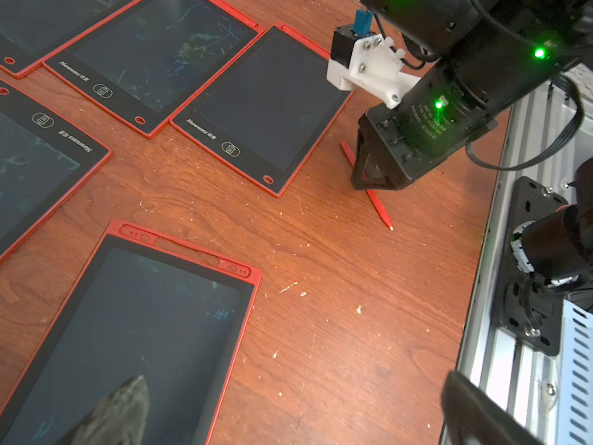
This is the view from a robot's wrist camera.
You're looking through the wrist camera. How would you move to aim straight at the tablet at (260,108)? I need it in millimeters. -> 44 millimeters to the left and 31 millimeters up to line up with the tablet at (260,108).
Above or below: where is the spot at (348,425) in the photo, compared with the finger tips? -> In the photo, the spot at (348,425) is below the finger tips.
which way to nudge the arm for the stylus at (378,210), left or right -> Pretty sure it's right.
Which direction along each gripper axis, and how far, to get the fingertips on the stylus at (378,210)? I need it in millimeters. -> Using the gripper's own axes, the move from the fingertips to the stylus at (378,210) is 87 millimeters to the right, 58 millimeters down and 228 millimeters forward.
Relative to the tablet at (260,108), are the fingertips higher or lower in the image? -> The fingertips are lower in the image.
